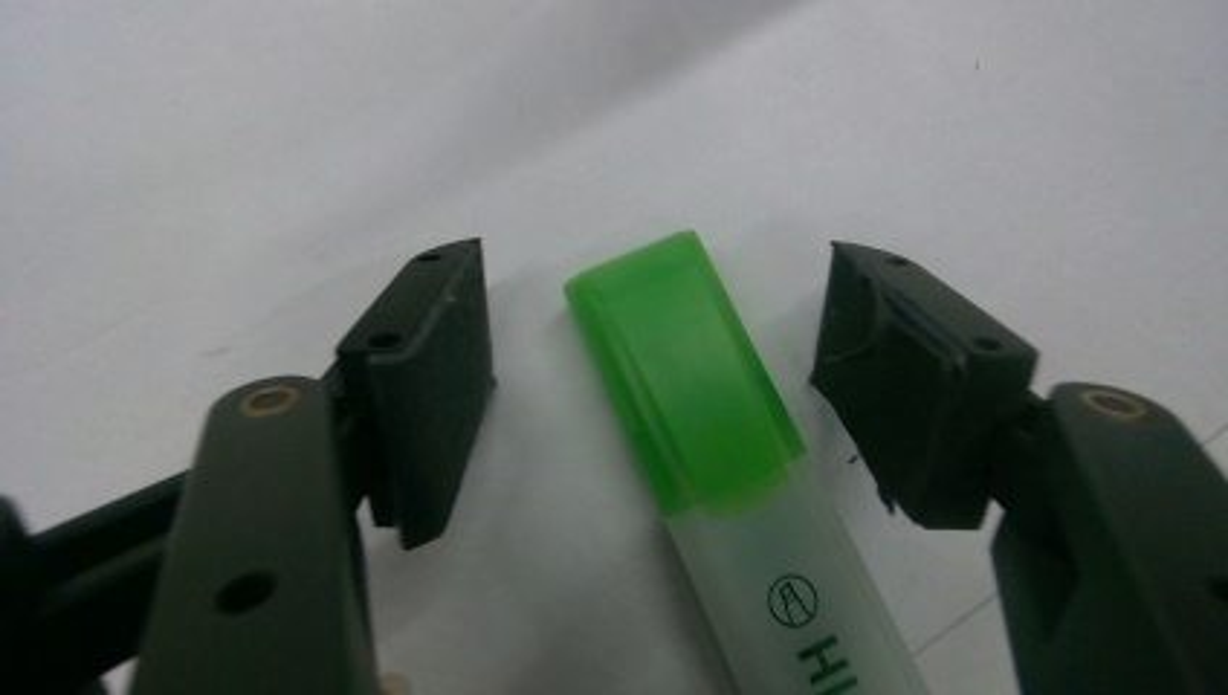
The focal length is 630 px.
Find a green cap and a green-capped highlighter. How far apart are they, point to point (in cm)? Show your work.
Green cap: pixel (693, 392), depth ≈ 9.3 cm
Green-capped highlighter: pixel (806, 638), depth ≈ 8.7 cm
Gap across the image ≈ 3.7 cm
Depth gap = 9.3 − 8.7 = 0.6 cm
Straight-line distance = √(gap across the image² + depth gap²) = √(3.7² + 0.6²) = 3.7 cm
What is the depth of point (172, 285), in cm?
10.7
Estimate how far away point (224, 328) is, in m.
0.11
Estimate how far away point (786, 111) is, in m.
0.12
